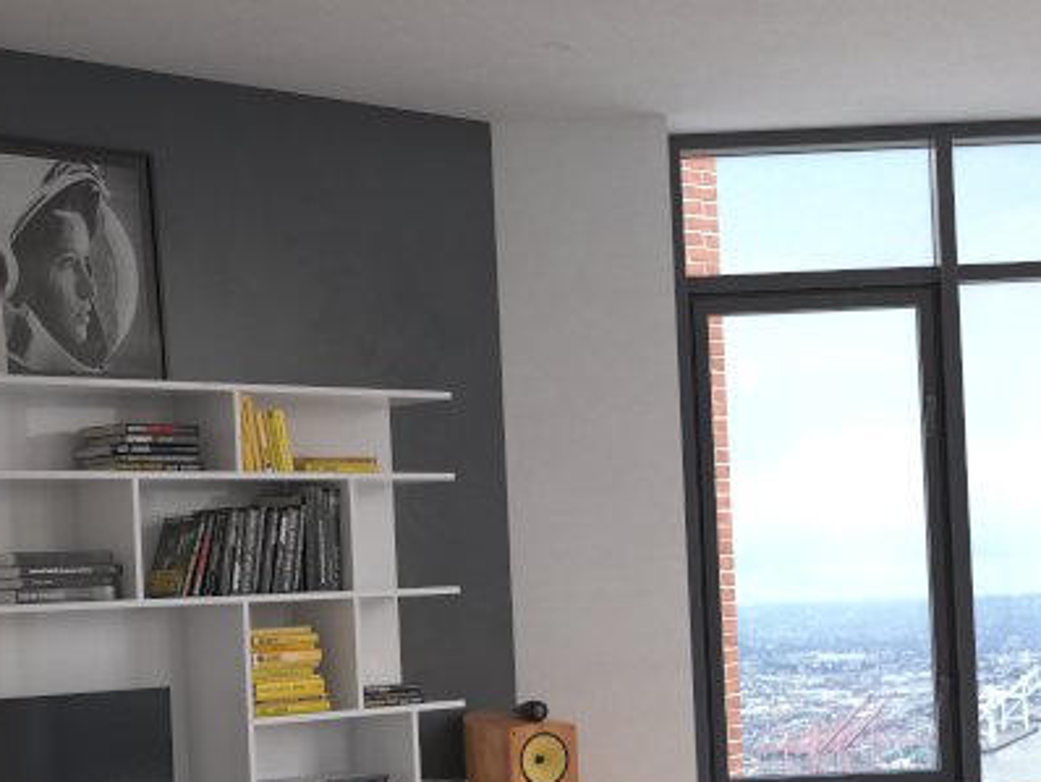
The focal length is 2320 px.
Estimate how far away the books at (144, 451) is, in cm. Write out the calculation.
Opposite edges: (73, 451), (200, 455)
Real size ≈ 35.8 cm
Size in pixels = √((200 - 73)² + (455 - 451)²) = 127 px
Depth = focal length × real size / size in pixels = 2320 × 35.8 / 127 = 654.0 cm
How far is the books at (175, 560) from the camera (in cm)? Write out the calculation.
Opposite edges: (184, 515), (172, 597)
Real size ≈ 23.5 cm
Size in pixels = √((184 - 172)² + (597 - 515)²) = 83 px
Depth = focal length × real size / size in pixels = 2320 × 23.5 / 83 = 656.9 cm
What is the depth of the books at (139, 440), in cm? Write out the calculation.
Opposite edges: (81, 440), (199, 439)
Real size ≈ 33.0 cm
Size in pixels = √((199 - 81)² + (440 - 439)²) = 118 px
Depth = focal length × real size / size in pixels = 2320 × 33.0 / 118 = 648.8 cm
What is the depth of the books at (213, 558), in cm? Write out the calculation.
Opposite edges: (216, 512), (207, 596)
Real size ≈ 24.0 cm
Size in pixels = √((216 - 207)² + (596 - 512)²) = 84 px
Depth = focal length × real size / size in pixels = 2320 × 24.0 / 84 = 662.9 cm
